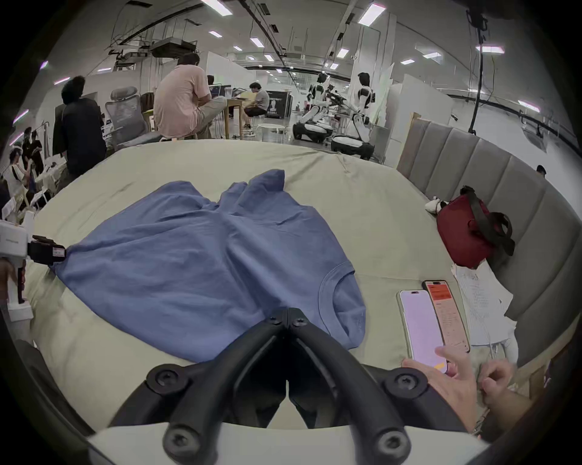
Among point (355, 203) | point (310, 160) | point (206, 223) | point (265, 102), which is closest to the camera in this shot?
point (206, 223)

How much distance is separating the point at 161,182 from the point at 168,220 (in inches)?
9.05

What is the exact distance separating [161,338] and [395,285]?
13.75 inches

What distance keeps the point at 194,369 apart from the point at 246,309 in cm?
14.8

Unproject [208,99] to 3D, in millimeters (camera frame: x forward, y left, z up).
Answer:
(1123, 735, 1188)

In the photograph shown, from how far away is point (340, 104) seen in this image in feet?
7.368

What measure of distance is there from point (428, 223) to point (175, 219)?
0.667 metres

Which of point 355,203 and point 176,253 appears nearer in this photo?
point 176,253

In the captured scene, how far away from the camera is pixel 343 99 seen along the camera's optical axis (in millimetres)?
2005

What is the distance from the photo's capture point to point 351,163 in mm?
739

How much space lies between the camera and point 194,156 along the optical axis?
58.5 cm

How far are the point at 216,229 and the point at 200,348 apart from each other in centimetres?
19.1

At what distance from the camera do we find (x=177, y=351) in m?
0.135

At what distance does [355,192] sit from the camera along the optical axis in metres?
0.491

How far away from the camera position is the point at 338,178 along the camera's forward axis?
1.814ft

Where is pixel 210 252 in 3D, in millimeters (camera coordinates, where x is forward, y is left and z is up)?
(240, 121, -29)

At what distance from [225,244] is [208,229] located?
0.052 metres

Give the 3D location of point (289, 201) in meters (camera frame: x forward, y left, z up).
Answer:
(0.378, 0.004, 0.070)

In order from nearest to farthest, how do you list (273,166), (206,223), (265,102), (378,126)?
1. (206,223)
2. (273,166)
3. (378,126)
4. (265,102)

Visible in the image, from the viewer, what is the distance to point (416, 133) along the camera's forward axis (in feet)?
2.107

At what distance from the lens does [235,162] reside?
0.554 meters

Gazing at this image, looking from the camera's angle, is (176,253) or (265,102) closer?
(176,253)

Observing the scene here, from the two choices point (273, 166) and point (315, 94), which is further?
point (315, 94)
